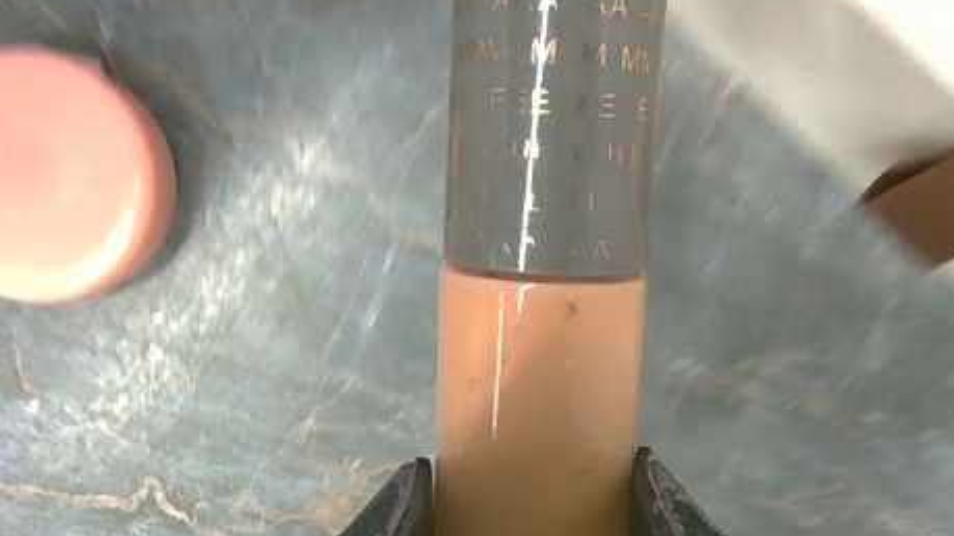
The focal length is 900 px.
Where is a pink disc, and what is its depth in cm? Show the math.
Location: (38, 167)
Opposite edges: (37, 48), (37, 302)
Size in the image = 302 - 48 = 254 px
Actual size: about 5.5 cm
Depth = focal length * actual size / size in the image = 900 * 5.5 / 254 = 19.5 cm
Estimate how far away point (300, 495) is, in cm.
22.3
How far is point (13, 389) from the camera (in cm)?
21.7
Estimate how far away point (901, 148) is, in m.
0.178
